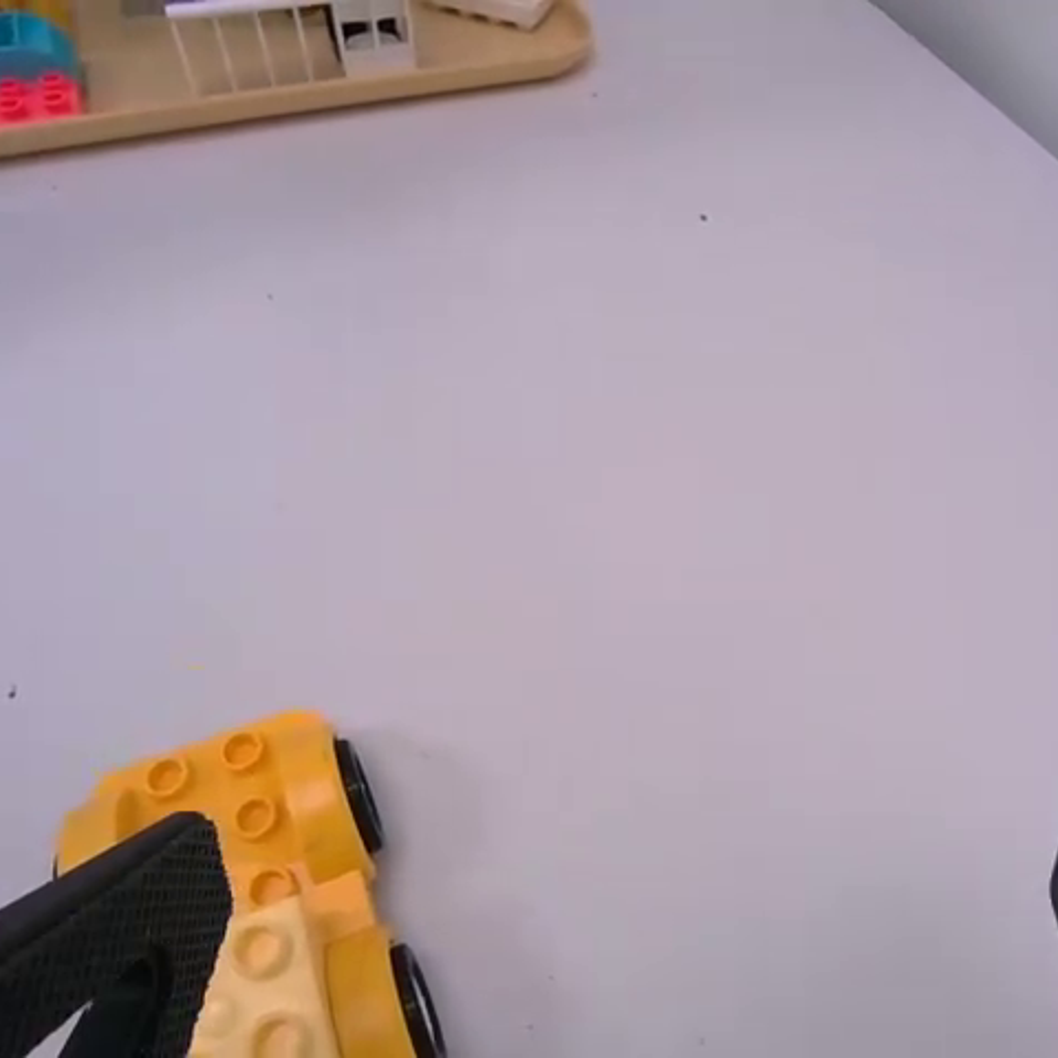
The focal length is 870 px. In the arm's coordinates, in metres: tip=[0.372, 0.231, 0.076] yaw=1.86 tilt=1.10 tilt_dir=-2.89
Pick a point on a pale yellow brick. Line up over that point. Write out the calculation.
Pale yellow brick: pixel (263, 970)
Where the gripper would land: (601, 1020)
Gap right in the picture ≈ -0.061 m
Gap up in the picture ≈ 0.001 m
Picture right, in the arm's axes = (cos(yaw), sin(yaw)) = (cos(1.86), sin(1.86)) = (-0.285, 0.958)
Picture up, in the arm's axes = (-sin(yaw), cos(yaw)) = (-0.958, -0.285)
Move = gap right * picture right + gap up * picture up = -0.061 * (-0.285, 0.958) + 0.001 * (-0.958, -0.285) = (0.016, -0.059) m
New position = tip + move = (0.372, 0.231) + (0.016, -0.059) = (0.388, 0.172) m
Distance to move = sqrt(0.016^2 + (-0.059)^2) = 0.061 m
Lined up to begin with (within 0.02 m)? 0.061 >= 0.02, so no
